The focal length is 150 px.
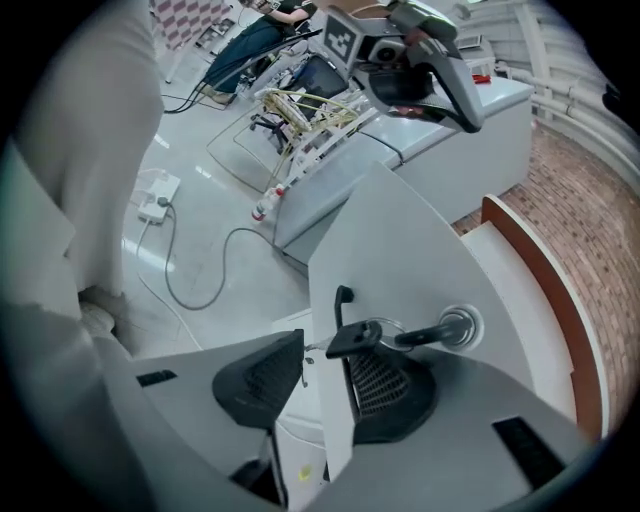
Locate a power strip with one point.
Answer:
(158, 195)

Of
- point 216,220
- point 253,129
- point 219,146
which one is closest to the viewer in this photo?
point 216,220

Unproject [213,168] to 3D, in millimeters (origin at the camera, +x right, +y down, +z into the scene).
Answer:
(-606, -481, 664)

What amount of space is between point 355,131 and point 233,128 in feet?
3.61

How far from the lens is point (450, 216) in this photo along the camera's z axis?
66.0cm

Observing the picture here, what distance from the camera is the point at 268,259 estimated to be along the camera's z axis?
71.6 centimetres

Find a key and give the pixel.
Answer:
[435, 333]

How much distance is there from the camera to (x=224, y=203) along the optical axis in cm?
64.2

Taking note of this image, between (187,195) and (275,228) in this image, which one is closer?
(187,195)

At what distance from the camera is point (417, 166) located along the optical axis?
0.46 meters

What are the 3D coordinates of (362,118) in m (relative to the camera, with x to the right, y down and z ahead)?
(0.231, -0.804, 0.695)

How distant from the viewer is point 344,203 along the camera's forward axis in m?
0.59

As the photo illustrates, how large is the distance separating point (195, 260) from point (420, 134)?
89.2 cm

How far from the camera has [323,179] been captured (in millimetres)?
703

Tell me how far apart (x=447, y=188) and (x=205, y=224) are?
3.419ft

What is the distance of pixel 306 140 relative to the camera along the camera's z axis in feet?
5.05

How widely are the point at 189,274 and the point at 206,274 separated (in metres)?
0.06

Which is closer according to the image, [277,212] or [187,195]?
[187,195]

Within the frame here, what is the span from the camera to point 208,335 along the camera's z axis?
14.53 inches
